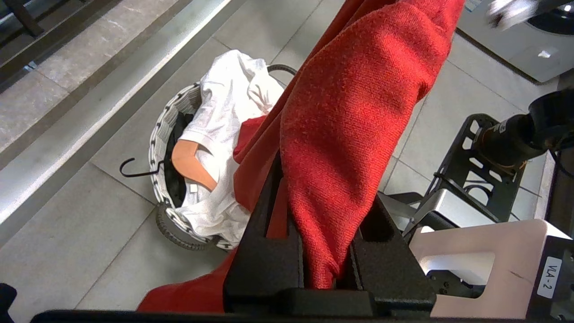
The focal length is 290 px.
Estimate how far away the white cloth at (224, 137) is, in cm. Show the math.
Actual size ~ 40.6 cm
Endpoints: (198, 234), (247, 55)
Apparent size = sqrt((247 - 198)**2 + (234 - 55)**2) = 186 px
Depth = focal length * actual size / apparent size = 290 * 40.6 / 186 = 63.3 cm
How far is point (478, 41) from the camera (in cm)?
141.0
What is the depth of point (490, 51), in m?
1.431
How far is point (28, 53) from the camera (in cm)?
60.5
